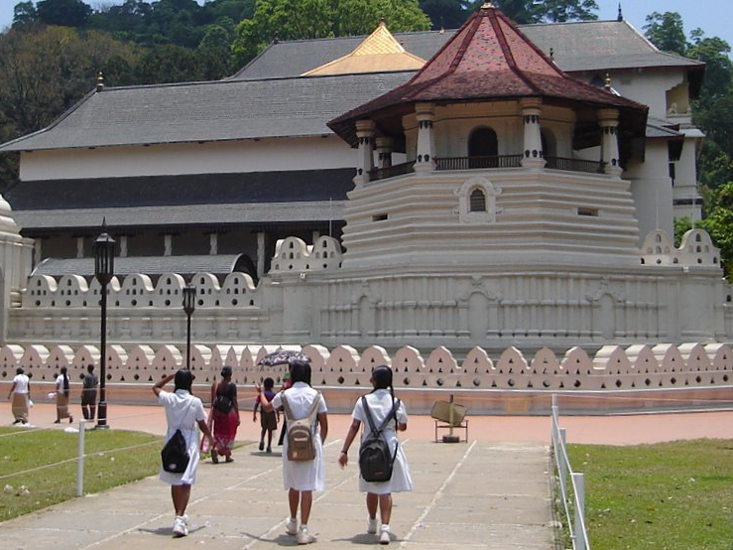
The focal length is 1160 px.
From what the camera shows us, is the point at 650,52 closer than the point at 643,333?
No

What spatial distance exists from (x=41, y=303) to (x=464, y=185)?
15.8m

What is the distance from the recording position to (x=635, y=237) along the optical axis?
37.3 meters

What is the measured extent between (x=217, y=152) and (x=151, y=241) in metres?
5.39

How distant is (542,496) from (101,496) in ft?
18.1

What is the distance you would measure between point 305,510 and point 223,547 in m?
0.89

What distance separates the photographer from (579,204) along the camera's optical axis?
36.3 meters

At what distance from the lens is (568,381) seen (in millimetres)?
28462

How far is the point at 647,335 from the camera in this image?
115 feet

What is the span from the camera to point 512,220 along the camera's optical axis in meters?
35.3

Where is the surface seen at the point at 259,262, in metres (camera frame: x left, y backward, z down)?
(4.49, -48.68, -0.52)

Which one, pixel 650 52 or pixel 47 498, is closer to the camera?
pixel 47 498

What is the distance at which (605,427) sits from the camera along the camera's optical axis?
25.4 metres

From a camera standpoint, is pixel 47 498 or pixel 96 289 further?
pixel 96 289

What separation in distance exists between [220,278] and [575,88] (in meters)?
15.5

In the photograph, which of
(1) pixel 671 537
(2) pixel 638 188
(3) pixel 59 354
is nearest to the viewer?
(1) pixel 671 537

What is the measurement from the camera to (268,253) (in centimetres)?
5005

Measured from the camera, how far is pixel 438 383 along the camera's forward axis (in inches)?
1145

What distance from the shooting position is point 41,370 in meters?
33.7

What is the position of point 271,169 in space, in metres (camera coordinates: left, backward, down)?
(4.32, -52.68, -4.79)

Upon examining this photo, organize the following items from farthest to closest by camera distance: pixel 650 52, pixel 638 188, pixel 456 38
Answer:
pixel 650 52, pixel 638 188, pixel 456 38

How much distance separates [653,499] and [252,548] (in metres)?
5.23

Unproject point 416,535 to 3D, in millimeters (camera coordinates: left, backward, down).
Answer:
(-516, -12047, 2708)
